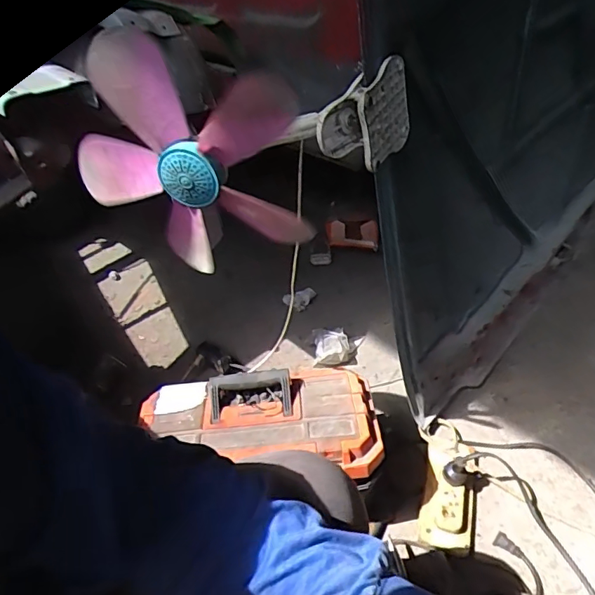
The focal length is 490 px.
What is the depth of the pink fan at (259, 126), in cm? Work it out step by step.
Edge pixels: (79, 146), (403, 146)
Physical size ≈ 36.9 cm
Apparent size = 403 − 79 = 324 px
Depth = focal length × physical size / apparent size = 490 × 36.9 / 324 = 55.8 cm
